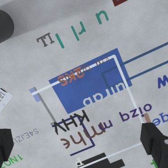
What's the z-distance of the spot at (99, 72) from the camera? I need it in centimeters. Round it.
About 24 centimeters.
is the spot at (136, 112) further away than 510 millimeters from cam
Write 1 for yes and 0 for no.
0
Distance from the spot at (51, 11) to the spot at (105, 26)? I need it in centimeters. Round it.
About 6 centimeters.
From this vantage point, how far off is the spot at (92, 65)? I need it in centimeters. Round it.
About 24 centimeters.
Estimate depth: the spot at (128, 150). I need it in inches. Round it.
About 11 inches.
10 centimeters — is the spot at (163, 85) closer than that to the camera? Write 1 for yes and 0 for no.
0
